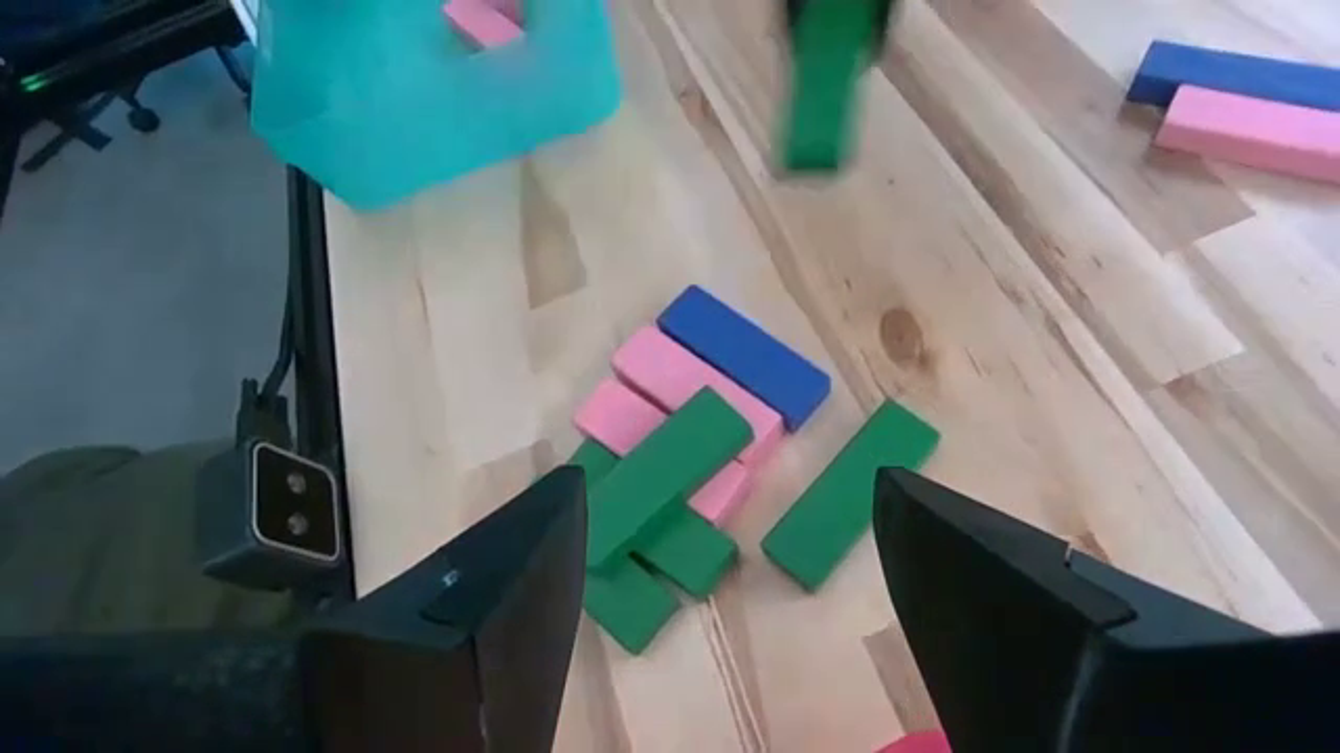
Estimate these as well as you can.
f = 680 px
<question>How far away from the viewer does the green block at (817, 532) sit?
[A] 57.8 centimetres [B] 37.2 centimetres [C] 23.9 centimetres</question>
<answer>C</answer>
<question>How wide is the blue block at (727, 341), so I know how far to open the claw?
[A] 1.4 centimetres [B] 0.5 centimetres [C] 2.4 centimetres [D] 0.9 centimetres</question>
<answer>C</answer>
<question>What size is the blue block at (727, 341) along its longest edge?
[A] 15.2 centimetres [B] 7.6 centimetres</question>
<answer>B</answer>
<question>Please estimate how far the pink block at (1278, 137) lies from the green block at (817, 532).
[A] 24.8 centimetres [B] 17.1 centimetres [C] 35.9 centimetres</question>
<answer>A</answer>
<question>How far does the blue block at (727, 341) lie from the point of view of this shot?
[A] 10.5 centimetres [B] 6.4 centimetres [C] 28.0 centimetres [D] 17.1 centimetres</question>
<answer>C</answer>
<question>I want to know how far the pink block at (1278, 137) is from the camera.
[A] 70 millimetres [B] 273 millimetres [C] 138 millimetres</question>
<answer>B</answer>
